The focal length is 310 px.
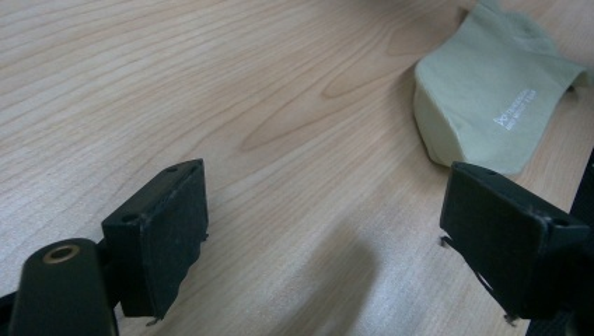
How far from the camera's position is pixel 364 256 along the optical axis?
0.11 meters

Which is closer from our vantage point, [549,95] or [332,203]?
[332,203]

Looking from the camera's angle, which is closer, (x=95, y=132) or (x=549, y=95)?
(x=95, y=132)

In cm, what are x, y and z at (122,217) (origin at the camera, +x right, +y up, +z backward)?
(-3.5, -1.0, -6.1)

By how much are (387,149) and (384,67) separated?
54 mm

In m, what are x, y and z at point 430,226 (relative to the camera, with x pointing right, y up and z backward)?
(0.056, -0.024, -0.127)

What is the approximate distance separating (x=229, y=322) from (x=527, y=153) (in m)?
0.16

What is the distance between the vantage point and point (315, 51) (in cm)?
15.8

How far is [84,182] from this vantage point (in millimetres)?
97

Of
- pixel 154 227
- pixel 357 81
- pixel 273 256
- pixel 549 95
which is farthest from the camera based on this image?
pixel 549 95

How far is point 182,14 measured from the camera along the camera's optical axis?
14.4 centimetres

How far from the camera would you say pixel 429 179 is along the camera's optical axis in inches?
5.48

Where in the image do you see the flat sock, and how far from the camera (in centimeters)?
[491,105], 17.5 centimeters

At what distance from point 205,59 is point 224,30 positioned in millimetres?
23

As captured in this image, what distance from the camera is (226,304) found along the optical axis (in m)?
0.09

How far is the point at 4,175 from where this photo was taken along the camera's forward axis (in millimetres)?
92

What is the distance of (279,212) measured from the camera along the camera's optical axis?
11.2 centimetres
